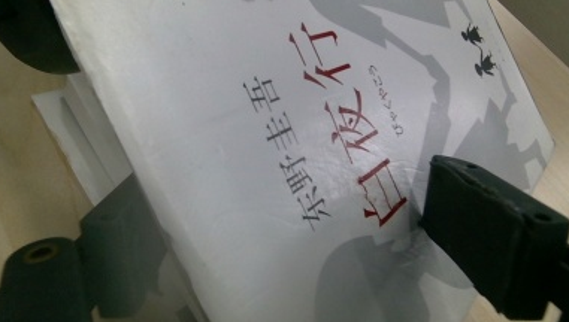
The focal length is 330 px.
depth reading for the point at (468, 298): 0.103 metres
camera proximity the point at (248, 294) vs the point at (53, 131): the point at (248, 294)
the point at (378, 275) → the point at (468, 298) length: 0.041 metres
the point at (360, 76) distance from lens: 0.089 metres
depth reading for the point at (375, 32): 0.096 metres
